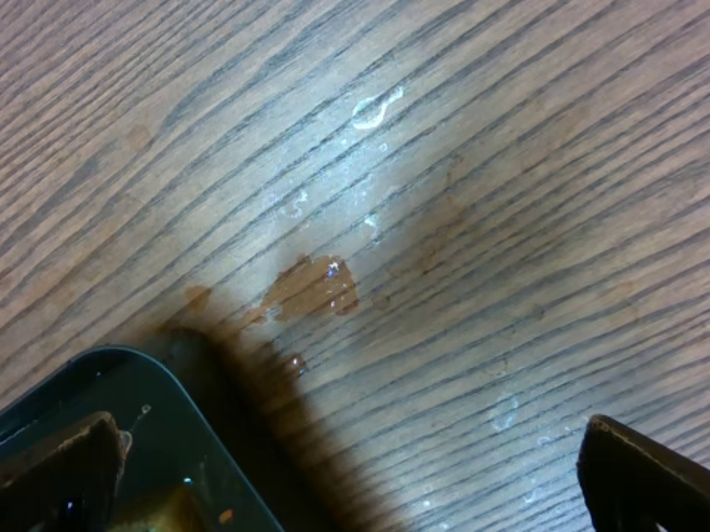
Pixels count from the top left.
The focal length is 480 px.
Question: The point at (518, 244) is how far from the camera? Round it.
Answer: 17 centimeters

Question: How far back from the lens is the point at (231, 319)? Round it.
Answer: 19 centimeters

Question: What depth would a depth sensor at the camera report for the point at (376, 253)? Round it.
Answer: 18 centimeters

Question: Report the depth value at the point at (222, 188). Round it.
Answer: 18 centimeters

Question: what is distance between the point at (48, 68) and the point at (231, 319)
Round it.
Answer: 12 centimeters

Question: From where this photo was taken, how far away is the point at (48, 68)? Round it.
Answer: 18 centimeters

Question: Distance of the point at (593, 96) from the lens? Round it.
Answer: 16 centimeters

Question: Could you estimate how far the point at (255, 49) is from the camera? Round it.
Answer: 17 centimeters

